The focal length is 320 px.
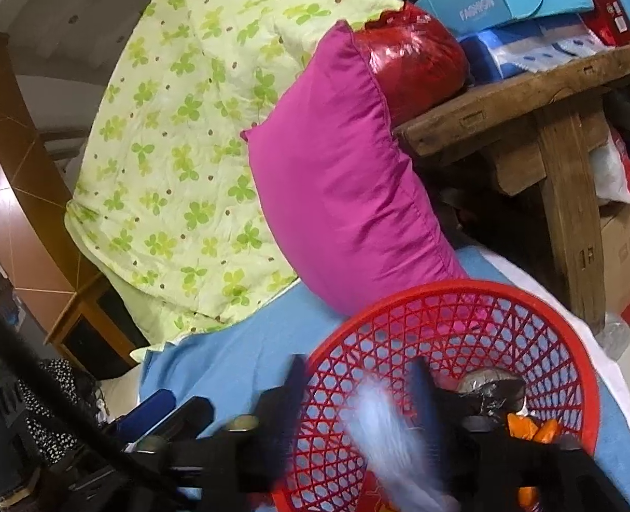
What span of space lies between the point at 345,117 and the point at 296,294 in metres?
0.59

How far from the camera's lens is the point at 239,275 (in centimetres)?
102.1

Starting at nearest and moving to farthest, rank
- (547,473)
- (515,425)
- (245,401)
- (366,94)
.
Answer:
1. (547,473)
2. (515,425)
3. (366,94)
4. (245,401)

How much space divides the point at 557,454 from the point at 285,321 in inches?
26.56

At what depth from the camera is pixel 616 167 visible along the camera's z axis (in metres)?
0.38

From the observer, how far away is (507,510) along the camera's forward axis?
39 millimetres

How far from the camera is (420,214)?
301mm

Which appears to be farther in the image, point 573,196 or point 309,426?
point 573,196

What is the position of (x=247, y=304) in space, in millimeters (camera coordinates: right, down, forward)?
(-217, 151, 988)

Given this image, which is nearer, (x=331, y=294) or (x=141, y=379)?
(x=331, y=294)

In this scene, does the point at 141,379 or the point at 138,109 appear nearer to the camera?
the point at 141,379

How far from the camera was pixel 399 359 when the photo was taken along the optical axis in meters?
0.30

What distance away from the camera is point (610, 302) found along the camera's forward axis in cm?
49.8

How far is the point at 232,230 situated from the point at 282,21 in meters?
0.71

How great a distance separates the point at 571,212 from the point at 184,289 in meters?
1.09

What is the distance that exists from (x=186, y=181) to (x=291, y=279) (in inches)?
21.06

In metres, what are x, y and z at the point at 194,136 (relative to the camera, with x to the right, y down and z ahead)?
(-0.442, -0.431, 1.033)

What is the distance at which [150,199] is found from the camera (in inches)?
43.11

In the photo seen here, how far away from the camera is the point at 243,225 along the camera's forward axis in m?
1.07

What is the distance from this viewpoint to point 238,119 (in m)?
0.81

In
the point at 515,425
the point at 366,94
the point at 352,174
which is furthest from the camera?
the point at 352,174

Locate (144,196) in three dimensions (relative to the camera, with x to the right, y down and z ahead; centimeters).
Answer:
(-66.3, -23.4, 109.1)

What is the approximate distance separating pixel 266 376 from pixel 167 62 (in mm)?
1142
